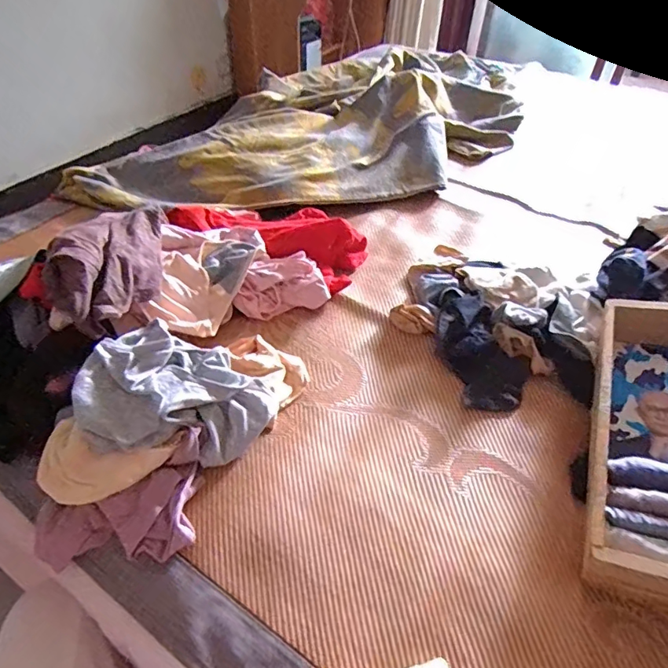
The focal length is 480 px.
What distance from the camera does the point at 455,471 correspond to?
58.3cm

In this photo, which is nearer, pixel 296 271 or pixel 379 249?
pixel 296 271

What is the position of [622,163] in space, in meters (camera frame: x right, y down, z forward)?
(0.707, -0.416, 1.185)

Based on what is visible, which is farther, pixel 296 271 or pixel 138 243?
pixel 296 271

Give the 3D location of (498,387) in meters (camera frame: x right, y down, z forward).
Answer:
(0.226, 0.074, 0.665)

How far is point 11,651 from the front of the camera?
0.522 m

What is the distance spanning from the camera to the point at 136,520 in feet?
1.682

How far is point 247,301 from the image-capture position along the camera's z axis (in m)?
0.730

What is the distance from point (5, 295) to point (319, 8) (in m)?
2.330

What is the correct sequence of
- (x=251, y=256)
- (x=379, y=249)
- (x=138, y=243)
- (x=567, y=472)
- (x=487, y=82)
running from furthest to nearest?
(x=487, y=82) > (x=379, y=249) > (x=251, y=256) > (x=138, y=243) > (x=567, y=472)

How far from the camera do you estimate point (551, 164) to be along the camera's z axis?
1.176 m

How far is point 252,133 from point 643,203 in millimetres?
860

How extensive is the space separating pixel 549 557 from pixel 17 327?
0.676 meters

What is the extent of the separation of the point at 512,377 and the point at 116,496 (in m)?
0.519

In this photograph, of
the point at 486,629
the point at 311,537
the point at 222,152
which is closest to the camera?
the point at 486,629

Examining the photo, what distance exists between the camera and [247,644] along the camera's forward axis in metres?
0.462

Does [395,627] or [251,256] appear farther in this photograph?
[251,256]

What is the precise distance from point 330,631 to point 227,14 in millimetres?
2756

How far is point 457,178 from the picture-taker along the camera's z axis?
1.057 m

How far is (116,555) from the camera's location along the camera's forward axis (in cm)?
50.9

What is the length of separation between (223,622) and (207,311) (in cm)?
40.6

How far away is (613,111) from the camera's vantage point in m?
1.434

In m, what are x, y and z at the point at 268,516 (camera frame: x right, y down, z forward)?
(-0.074, 0.207, 0.549)
